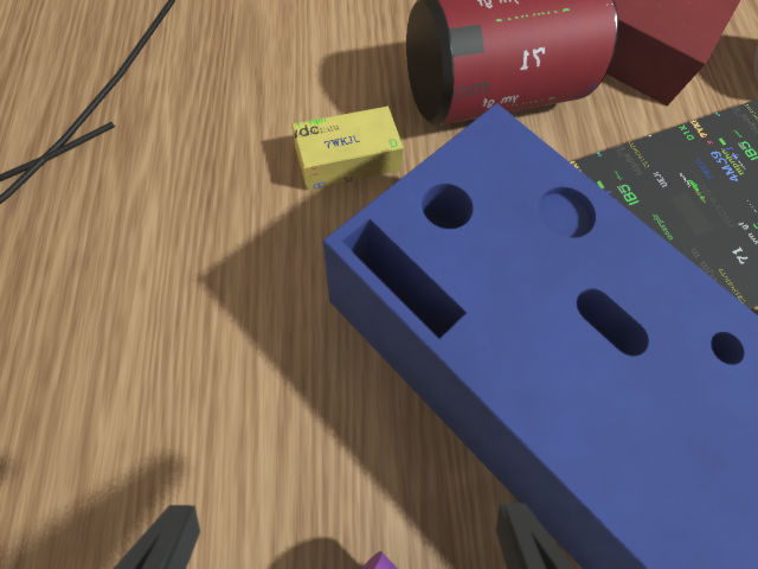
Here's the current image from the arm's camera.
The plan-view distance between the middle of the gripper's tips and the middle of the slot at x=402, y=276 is 85 millimetres.
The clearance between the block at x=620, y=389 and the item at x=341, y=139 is 36 millimetres.
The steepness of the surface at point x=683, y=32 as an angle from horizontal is 0 deg.
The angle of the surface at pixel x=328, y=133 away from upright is 90 deg.
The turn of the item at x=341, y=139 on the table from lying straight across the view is 16 deg.
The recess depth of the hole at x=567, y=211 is 6 millimetres.
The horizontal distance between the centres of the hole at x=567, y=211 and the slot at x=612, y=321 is 51 millimetres.
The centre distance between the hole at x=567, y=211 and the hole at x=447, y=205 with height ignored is 53 millimetres.
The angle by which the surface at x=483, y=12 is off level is 11 deg.
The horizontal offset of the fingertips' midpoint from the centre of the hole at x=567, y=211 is 148 millimetres.
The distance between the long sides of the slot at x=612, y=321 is 15 millimetres.
